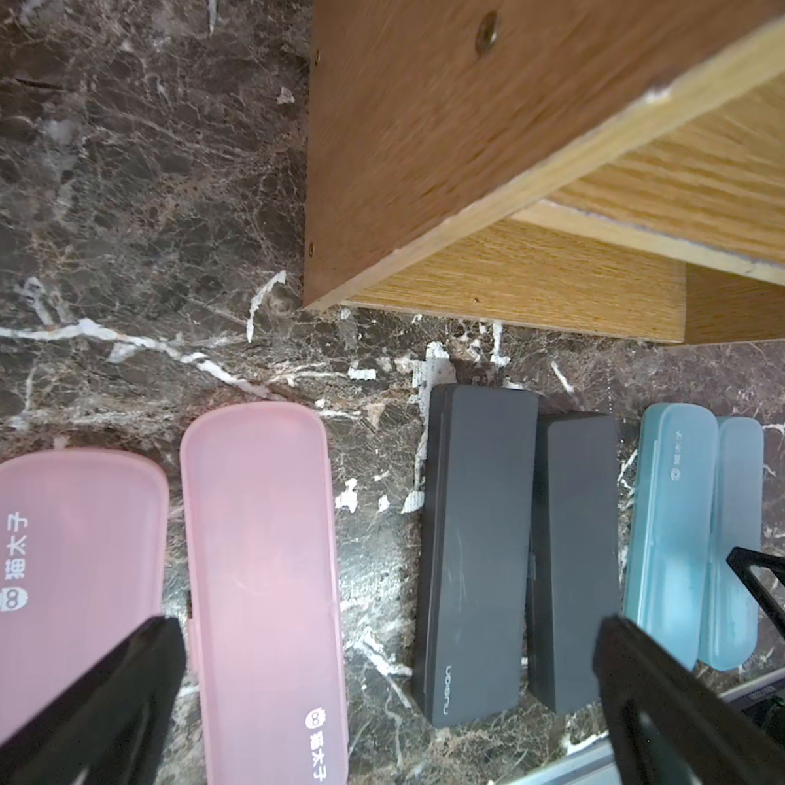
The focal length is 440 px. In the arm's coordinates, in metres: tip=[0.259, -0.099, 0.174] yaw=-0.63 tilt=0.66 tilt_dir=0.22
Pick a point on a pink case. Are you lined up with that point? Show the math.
Pink case: at (264, 625)
Spot straight below the gripper: (260, 501)
Offset right in the image ≈ 0.003 m
Offset up in the image ≈ -0.061 m
Image right, in the arm's axes = (cos(yaw), sin(yaw)) = (cos(-0.63), sin(-0.63)) = (0.808, -0.589)
Image up, in the arm's axes = (-sin(yaw), cos(yaw)) = (0.589, 0.808)
Move = offset right * image right + offset up * image up = 0.003 * (0.808, -0.589) + (-0.061) * (0.589, 0.808) = (-0.034, -0.051) m
Goal = tip + move = (0.259, -0.099) + (-0.034, -0.051) = (0.225, -0.150) m
Distance to move = sqrt((-0.034)^2 + (-0.051)^2) = 0.061 m
Lined up (within 0.02 m)? 0.061 >= 0.02, so no
